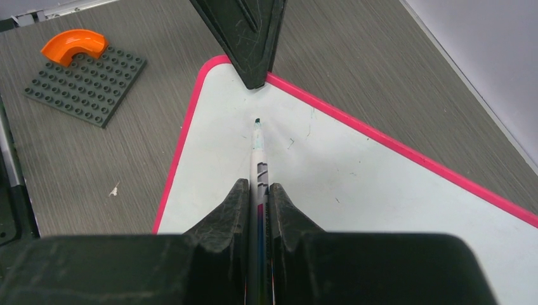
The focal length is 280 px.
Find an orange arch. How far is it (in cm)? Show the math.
Location: (75, 41)
Endpoints: (44, 54), (104, 38)
Apparent span = sqrt((104 - 44)^2 + (54 - 38)^2) = 62 px
Physical span: about 8.8 cm
Distance from the camera = focal length * physical span / apparent span = 280 * 8.8 / 62 = 39.7 cm
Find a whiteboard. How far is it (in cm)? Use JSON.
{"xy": [365, 185], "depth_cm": 19.8}
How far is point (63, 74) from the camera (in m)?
0.412
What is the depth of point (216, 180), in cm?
23.1
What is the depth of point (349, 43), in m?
0.496
